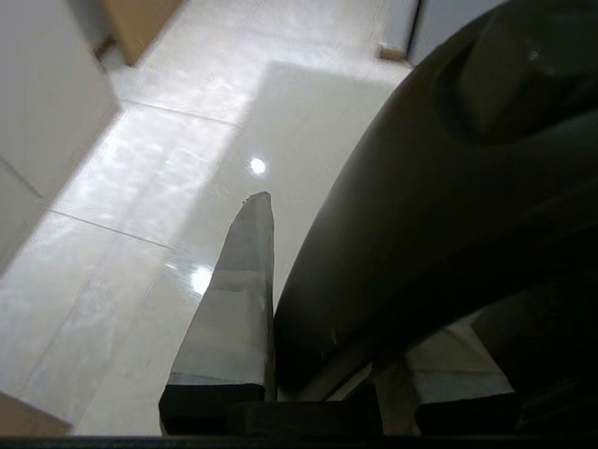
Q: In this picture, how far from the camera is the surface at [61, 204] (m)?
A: It's about 1.282m away.
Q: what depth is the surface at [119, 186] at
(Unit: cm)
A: It's about 132.0cm away.
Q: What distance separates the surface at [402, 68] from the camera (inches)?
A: I'd say 62.4in.
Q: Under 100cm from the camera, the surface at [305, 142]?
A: Yes.
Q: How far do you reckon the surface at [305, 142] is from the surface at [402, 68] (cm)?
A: Looks like 124.2cm.
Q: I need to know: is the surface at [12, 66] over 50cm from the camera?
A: Yes.
